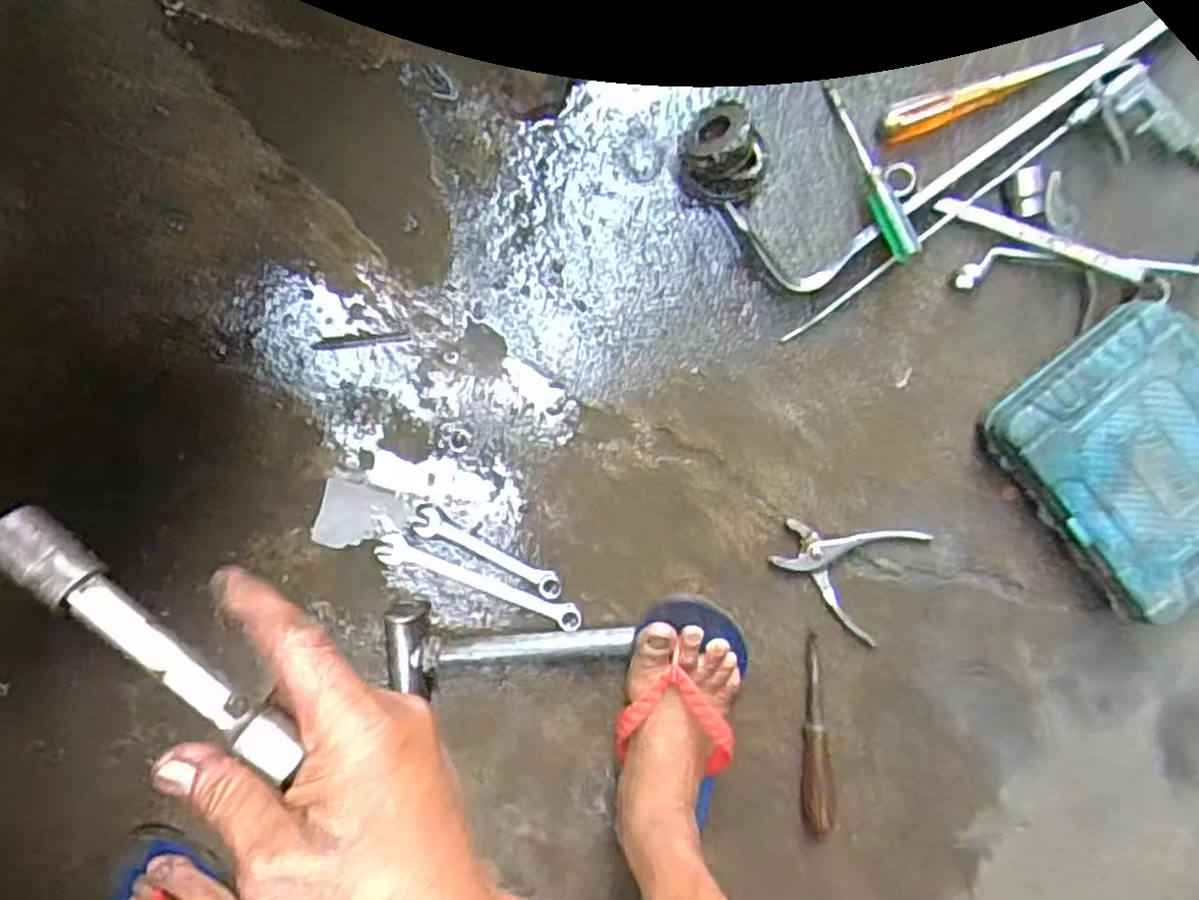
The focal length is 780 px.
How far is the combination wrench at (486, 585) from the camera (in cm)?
72.3
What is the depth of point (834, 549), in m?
0.720
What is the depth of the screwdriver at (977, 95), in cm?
66.2
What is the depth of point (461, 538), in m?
0.720
